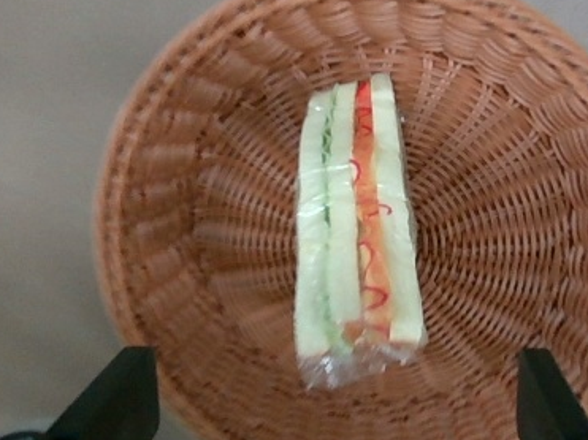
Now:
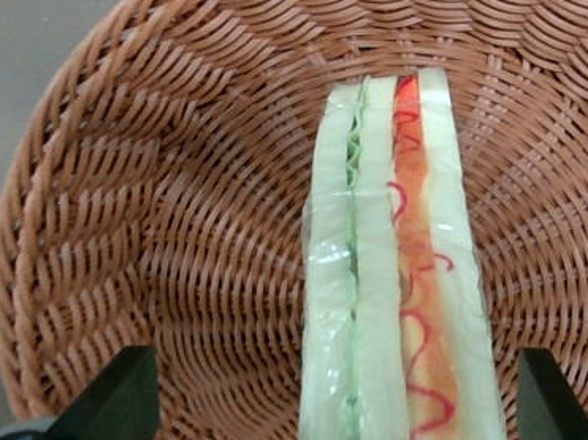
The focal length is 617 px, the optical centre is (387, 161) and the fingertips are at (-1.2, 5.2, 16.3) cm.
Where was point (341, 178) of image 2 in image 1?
[318, 159]
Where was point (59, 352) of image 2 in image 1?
[143, 297]
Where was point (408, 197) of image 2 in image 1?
[361, 168]
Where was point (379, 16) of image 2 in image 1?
[339, 40]
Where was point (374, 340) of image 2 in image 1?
[339, 261]
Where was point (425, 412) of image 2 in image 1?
[370, 299]
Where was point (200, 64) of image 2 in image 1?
[217, 88]
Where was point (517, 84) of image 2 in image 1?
[446, 78]
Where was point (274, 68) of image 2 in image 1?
[271, 85]
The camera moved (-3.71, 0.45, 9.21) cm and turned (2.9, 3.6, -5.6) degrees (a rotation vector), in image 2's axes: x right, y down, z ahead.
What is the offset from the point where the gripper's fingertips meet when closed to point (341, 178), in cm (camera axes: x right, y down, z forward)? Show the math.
Same point in image 1: (318, 159)
Lens distortion: small
With the camera's turn undone = (318, 159) rotated by (-2.9, -3.6, 5.6) degrees = (277, 182)
Disparity in x = 277 − 341 = -64 px
Pixels from centre = 277 − 387 = -110 px
Depth = (focal length × move right − pixels from centre × move ahead) / disparity = (617 × (-3.71) − (-110) × 9.21) / (-64) = (-2289.07 − (-1013.1)) / (-64) = -1275.97 / (-64) = 19.9 cm
Right of the camera = (x − centre x) × depth / focal length = (341 − 387) × 19.9 / 617 = -1.5 cm
Down from the camera = (y − centre y) × depth / focal length = (178 − 161) × 19.9 / 617 = 0.5 cm
Offset = (right, down, depth) − fingertips = (-1.5, 0.5, 19.9) − (-1.2, 5.2, 16.3) = (-0.3, -4.7, 3.6) cm
Between the fingers? no
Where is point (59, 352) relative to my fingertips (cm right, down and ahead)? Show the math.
Same point in image 1: (143, 297)
Lens distortion: small
With the camera's turn undone = (143, 297) rotated by (-2.9, -3.6, 5.6) degrees = (79, 307)
Disparity in y = 307 − 352 = -45 px
Pixels from centre = 307 − 161 = 146 px
Depth = (focal length × move down − pixels from centre × move ahead) / disparity = (617 × 0.45 − 146 × 9.21) / (-45) = (277.65 − 1344.66) / (-45) = -1067.01 / (-45) = 23.7 cm
Right of the camera ≈ -12.8 cm
Down from the camera ≈ 7.4 cm
Offset = (right, down, depth) − fingertips = (-12.8, 7.4, 23.7) − (-1.2, 5.2, 16.3) = (-11.6, 2.2, 7.4) cm
Between the fingers? no
